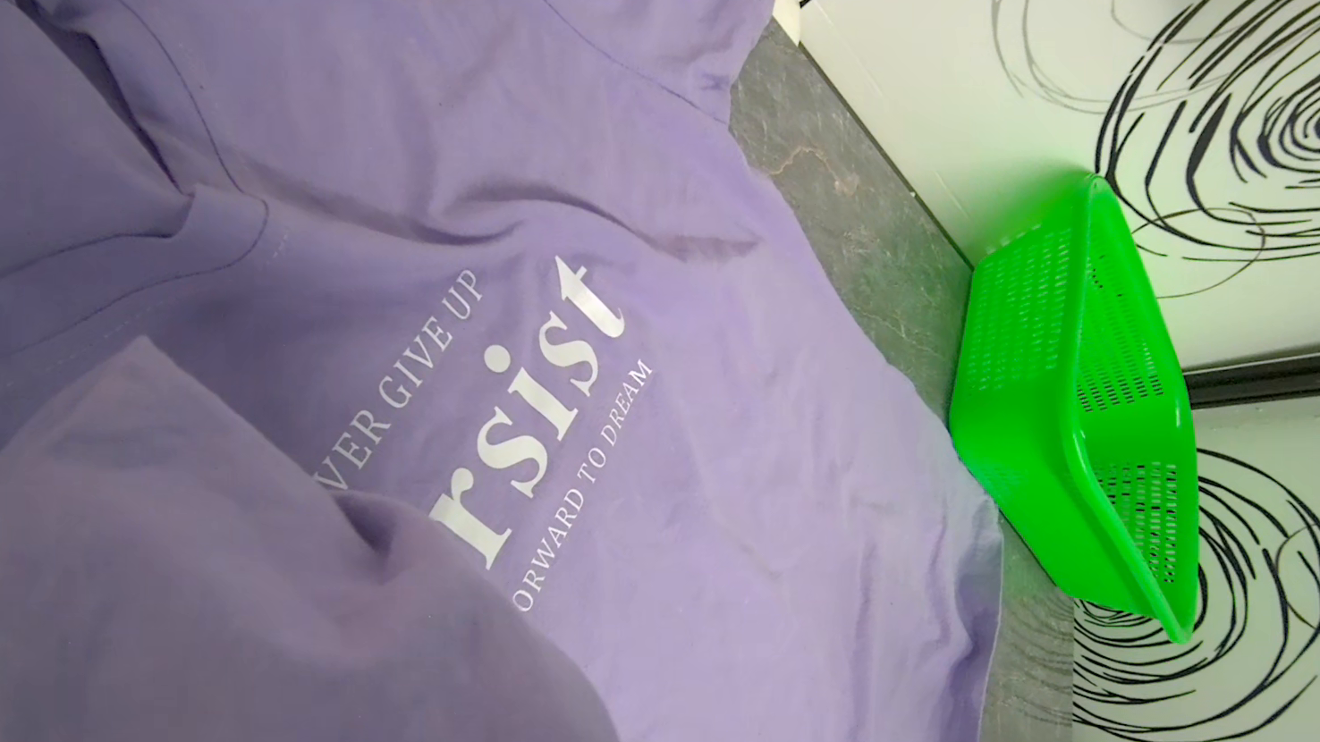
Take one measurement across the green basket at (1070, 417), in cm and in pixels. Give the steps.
Physical span ≈ 33.5 cm
Edges: (1010, 243), (1141, 614)
Span in the image = sqrt((1141 - 1010)^2 + (614 - 243)^2) = 393 px
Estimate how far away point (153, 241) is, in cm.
17.4
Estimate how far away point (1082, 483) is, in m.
0.409
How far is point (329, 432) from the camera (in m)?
0.200
